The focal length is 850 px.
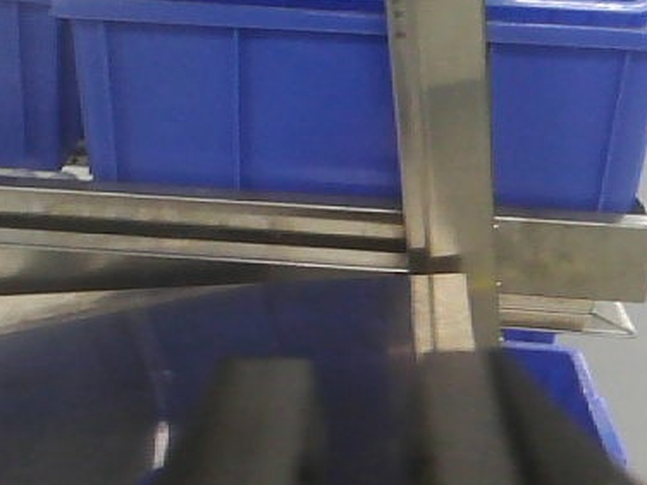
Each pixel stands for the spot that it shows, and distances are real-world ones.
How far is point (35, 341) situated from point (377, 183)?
0.914ft

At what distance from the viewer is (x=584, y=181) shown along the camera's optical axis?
0.66 meters

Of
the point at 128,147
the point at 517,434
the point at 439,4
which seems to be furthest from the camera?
the point at 128,147

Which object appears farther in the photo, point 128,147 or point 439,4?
point 128,147

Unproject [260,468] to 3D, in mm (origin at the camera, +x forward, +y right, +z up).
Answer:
(93, -7, -24)

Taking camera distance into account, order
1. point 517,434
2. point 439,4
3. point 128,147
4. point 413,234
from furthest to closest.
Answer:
1. point 128,147
2. point 413,234
3. point 439,4
4. point 517,434

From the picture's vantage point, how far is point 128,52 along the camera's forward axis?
2.139 feet

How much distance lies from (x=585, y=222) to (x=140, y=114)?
1.183 feet

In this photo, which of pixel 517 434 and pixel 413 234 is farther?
pixel 413 234

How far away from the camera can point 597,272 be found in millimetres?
667

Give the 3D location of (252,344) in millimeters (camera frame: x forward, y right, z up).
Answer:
(542, -45, -64)

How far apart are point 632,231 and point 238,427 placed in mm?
602

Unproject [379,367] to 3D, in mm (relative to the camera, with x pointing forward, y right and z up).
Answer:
(506, 33, -73)

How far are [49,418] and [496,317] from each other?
33.0 cm

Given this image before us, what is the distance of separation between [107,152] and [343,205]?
203 mm

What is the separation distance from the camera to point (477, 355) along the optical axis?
119mm

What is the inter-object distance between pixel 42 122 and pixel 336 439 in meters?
0.44

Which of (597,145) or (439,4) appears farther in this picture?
(597,145)

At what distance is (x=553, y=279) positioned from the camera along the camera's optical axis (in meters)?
0.67

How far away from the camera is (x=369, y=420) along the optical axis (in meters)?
0.45

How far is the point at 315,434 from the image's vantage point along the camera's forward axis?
0.10m

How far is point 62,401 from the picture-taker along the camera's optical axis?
1.674 ft

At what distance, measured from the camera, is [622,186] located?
0.67 m
